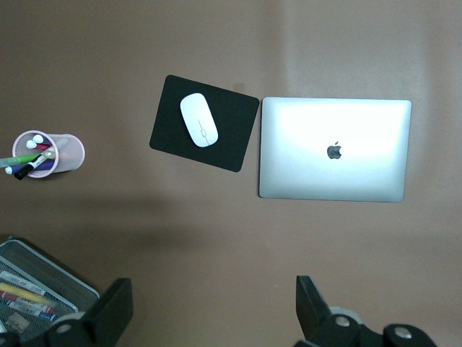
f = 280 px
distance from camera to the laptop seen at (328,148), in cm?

58.3

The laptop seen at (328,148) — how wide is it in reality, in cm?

20.9

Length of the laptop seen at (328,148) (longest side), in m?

0.301

